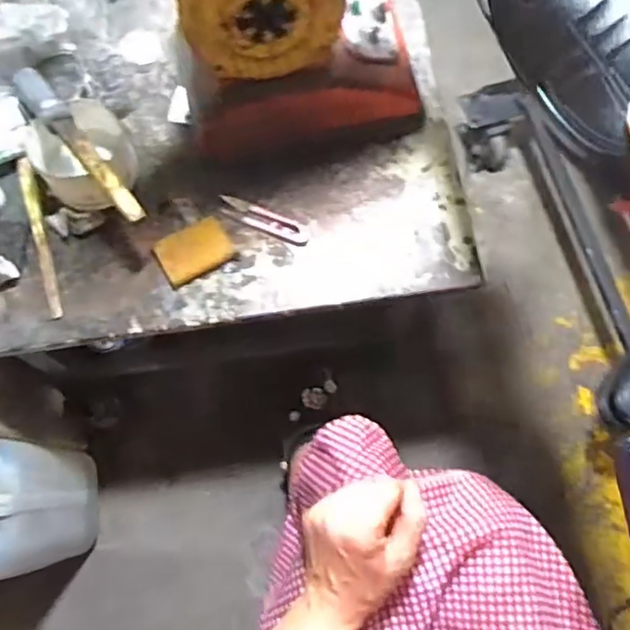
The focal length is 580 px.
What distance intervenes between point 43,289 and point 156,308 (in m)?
0.114

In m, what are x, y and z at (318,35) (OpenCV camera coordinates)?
(0.003, -0.236, 0.499)

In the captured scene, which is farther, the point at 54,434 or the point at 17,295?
the point at 54,434

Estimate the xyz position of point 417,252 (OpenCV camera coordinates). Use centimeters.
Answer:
(10.5, -6.3, 59.5)

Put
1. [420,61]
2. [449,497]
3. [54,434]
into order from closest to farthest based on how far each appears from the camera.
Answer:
[449,497]
[420,61]
[54,434]

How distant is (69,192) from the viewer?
587mm

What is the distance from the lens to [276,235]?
594 millimetres

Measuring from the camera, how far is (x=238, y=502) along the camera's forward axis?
2.867ft

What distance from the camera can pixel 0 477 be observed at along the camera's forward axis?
62.4cm

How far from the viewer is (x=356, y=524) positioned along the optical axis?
383 mm

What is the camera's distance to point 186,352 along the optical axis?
892mm

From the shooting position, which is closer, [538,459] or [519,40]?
[519,40]

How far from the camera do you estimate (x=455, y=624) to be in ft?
1.438

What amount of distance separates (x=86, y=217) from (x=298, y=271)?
0.217m

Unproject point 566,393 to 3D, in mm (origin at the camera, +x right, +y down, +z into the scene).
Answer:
(413, 129, 949)

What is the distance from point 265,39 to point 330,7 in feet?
0.191

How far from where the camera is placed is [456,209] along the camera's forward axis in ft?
2.001

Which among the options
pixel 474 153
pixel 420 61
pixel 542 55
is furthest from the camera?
pixel 474 153

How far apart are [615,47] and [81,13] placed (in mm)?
538

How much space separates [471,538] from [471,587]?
3.7cm

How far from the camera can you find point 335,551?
1.264 feet

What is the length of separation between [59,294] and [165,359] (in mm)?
328

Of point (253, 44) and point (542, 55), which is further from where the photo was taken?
point (253, 44)
